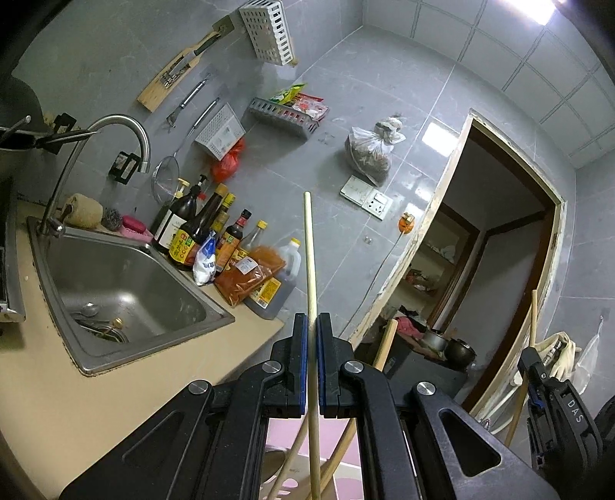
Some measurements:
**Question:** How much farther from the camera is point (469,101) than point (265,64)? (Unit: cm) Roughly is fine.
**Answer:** 12

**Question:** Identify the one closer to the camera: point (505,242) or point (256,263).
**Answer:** point (256,263)

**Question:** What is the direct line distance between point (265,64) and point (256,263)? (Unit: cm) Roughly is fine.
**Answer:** 71

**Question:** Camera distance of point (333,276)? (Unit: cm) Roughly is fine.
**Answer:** 75

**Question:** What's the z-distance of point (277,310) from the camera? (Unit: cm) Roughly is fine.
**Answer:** 71

